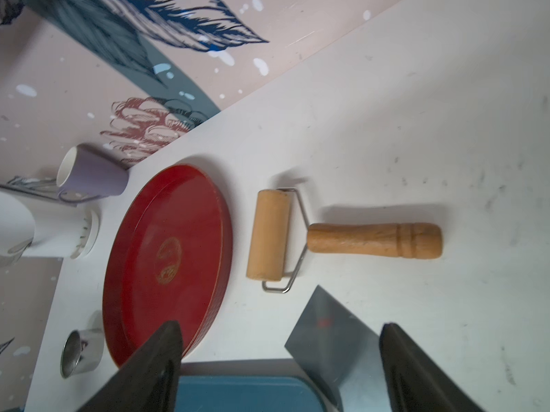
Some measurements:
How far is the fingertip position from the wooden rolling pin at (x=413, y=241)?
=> ~135 mm
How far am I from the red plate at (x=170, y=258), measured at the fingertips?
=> ~353 mm
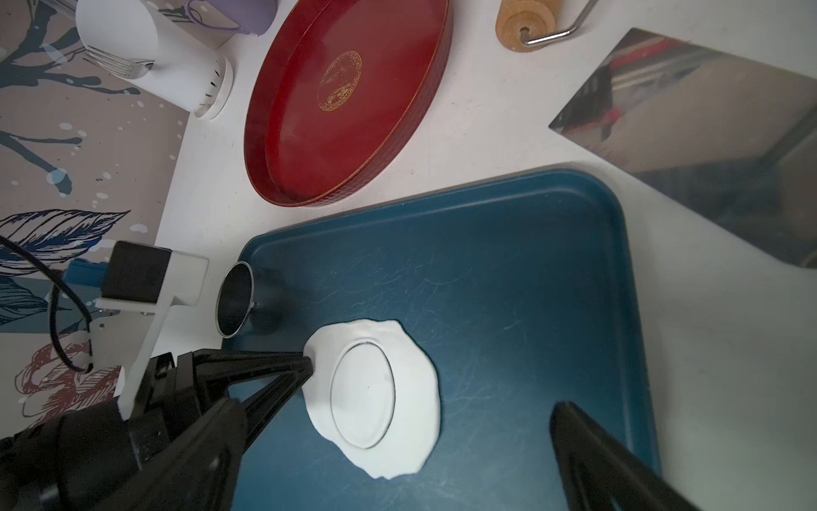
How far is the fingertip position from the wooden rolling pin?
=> ~232 mm
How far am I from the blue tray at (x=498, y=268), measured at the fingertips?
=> ~116 mm
